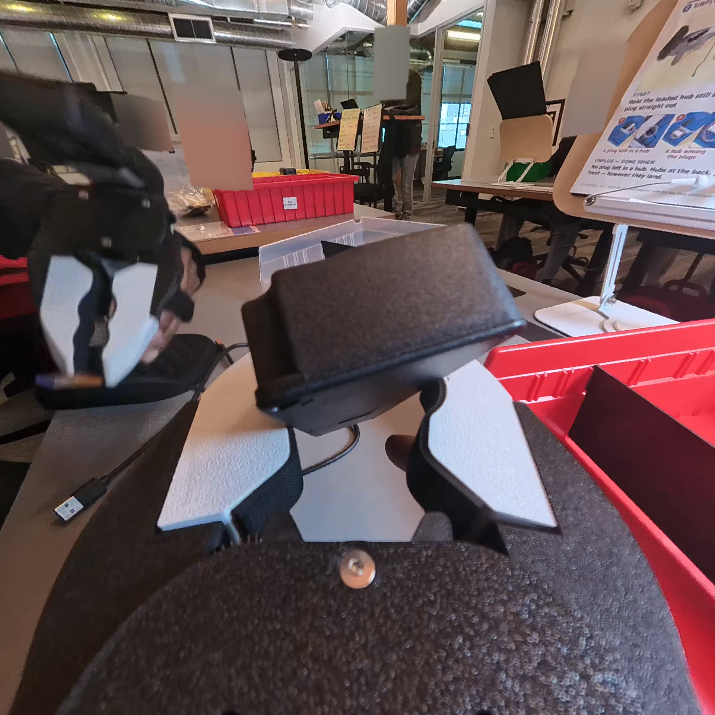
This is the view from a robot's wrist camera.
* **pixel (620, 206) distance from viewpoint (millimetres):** 342
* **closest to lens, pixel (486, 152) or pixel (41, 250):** pixel (41, 250)
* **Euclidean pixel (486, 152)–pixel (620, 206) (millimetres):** 5474
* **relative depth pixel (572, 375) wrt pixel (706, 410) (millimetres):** -55
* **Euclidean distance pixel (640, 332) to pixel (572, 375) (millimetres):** 58
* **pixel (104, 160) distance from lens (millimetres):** 188
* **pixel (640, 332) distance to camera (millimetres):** 227
